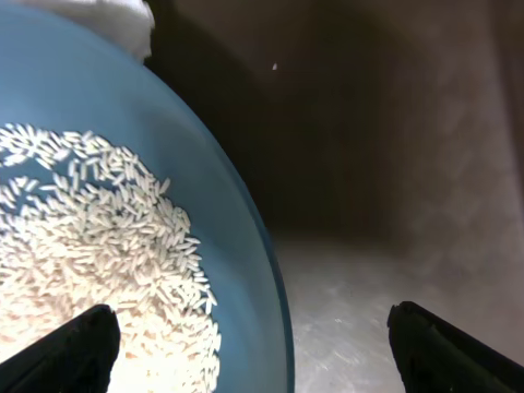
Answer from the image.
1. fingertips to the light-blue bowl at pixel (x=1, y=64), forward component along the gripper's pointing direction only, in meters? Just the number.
0.061
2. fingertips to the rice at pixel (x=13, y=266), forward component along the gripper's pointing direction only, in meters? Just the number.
0.044
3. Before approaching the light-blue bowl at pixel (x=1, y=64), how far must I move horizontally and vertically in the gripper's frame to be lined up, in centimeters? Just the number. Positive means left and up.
+8.7, +6.0
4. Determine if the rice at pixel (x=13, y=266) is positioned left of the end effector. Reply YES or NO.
YES
